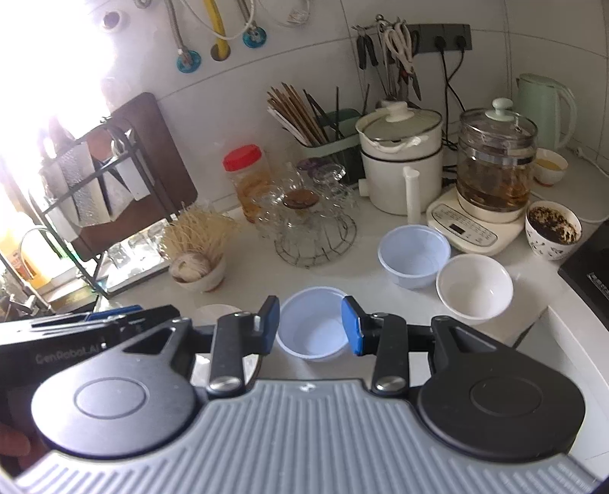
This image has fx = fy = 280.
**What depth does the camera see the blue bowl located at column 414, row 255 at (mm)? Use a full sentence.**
In this image, the depth of the blue bowl located at column 414, row 255 is roughly 471 millimeters.

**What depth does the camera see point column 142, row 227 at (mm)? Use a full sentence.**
In this image, the depth of point column 142, row 227 is roughly 600 millimeters.

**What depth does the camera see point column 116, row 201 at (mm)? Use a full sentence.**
In this image, the depth of point column 116, row 201 is roughly 498 millimeters.

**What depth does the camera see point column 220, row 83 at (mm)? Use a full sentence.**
In this image, the depth of point column 220, row 83 is roughly 553 millimeters.

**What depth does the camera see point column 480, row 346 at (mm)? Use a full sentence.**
In this image, the depth of point column 480, row 346 is roughly 67 millimeters.

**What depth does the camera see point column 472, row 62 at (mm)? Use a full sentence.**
In this image, the depth of point column 472, row 62 is roughly 652 millimeters.

